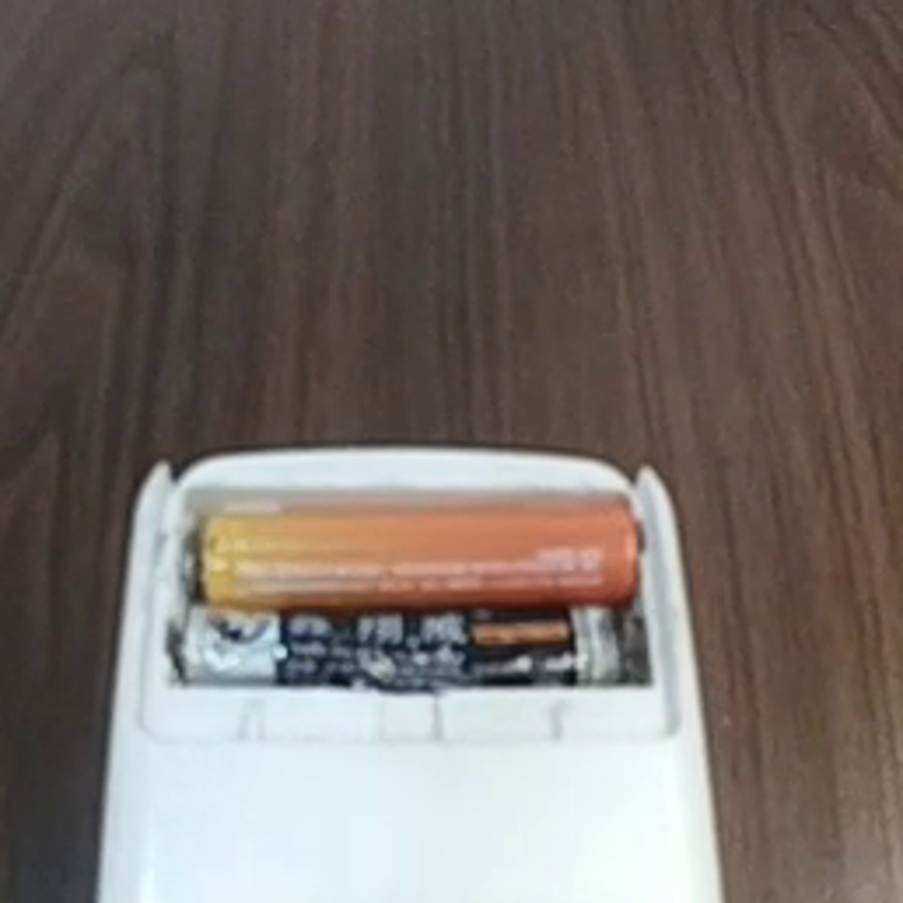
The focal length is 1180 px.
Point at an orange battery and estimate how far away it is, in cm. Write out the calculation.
Location: (442, 551)
Edges: (201, 554), (635, 554)
Apparent span = 635 − 201 = 434 px
Physical span ≈ 4.3 cm
Distance from the camera = focal length × physical span ÷ apparent span = 1180 × 4.3 ÷ 434 = 11.7 cm
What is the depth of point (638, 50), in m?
0.301
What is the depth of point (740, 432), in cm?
22.3
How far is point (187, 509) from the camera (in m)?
0.119
